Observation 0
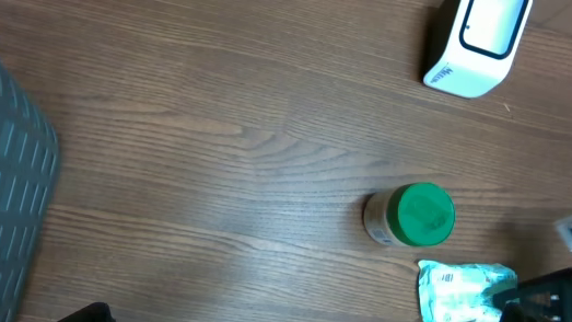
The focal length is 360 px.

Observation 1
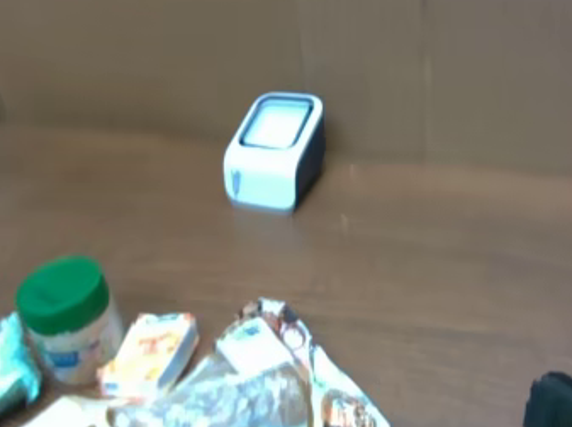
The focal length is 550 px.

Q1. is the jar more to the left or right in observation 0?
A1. right

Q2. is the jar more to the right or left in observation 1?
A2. left

